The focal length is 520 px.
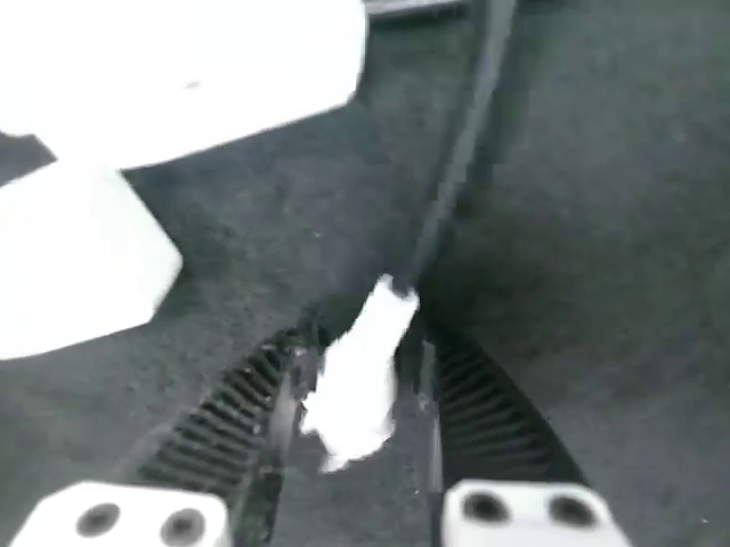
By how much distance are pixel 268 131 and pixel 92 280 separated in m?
0.04

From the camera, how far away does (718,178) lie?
92 millimetres

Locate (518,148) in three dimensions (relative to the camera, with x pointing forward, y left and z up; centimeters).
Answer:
(9.1, -2.8, 2.1)

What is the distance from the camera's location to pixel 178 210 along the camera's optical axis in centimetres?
10.4

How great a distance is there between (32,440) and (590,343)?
0.16 meters

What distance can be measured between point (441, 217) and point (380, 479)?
0.09 meters

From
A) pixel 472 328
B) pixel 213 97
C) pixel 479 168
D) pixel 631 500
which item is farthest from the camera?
pixel 631 500

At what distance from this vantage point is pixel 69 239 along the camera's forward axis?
0.09 m

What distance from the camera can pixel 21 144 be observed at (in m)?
0.10

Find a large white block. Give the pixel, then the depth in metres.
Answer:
(184, 68), 0.067 metres

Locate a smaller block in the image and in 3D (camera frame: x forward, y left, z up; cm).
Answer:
(69, 256), at (9.6, 5.3, 0.2)

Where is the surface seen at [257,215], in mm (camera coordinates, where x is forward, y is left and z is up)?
(103, 20, 10)

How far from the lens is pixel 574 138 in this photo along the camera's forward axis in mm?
89

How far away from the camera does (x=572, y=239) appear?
0.10 m

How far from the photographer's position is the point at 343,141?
93 mm

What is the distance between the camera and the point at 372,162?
0.10 metres

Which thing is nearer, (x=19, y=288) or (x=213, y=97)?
(x=213, y=97)

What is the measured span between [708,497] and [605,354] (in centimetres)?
7.1

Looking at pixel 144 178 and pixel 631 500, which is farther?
pixel 631 500
